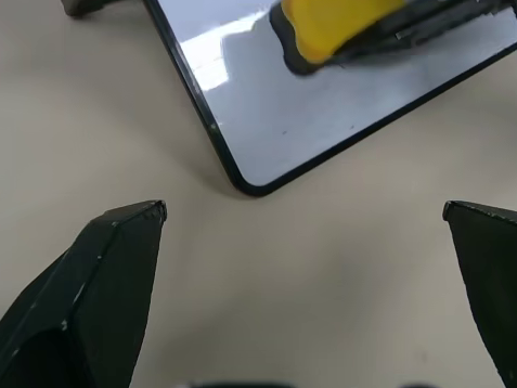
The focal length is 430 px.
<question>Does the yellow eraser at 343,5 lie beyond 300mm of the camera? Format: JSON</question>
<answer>{"result": false}</answer>
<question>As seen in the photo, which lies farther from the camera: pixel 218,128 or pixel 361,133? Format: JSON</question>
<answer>{"result": "pixel 361,133"}</answer>
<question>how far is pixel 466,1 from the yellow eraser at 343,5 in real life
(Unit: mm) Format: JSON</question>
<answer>{"result_mm": 52}</answer>
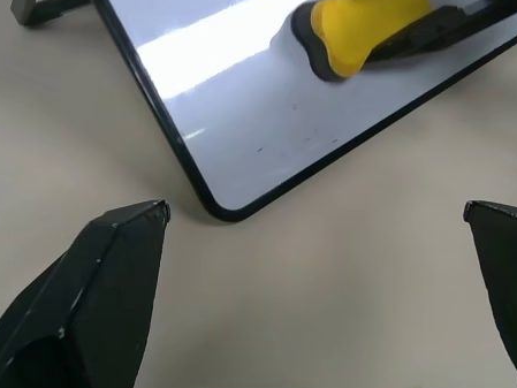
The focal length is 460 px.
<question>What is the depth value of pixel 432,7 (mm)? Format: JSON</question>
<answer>{"result_mm": 212}</answer>
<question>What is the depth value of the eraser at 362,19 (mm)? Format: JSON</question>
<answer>{"result_mm": 185}</answer>
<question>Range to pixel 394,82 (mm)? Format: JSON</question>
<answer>{"result_mm": 209}</answer>
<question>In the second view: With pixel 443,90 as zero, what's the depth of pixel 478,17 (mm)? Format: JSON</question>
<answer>{"result_mm": -39}</answer>
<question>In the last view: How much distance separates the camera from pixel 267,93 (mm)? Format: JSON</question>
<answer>{"result_mm": 180}</answer>
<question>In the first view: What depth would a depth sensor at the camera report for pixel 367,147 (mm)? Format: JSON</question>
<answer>{"result_mm": 211}</answer>
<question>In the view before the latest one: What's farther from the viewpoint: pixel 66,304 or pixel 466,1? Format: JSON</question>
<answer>{"result": "pixel 466,1"}</answer>
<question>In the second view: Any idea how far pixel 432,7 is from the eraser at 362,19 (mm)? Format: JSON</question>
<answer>{"result_mm": 52}</answer>
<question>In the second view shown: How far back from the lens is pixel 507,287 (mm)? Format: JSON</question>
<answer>{"result_mm": 86}</answer>
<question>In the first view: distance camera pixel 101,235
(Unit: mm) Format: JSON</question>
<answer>{"result_mm": 74}</answer>
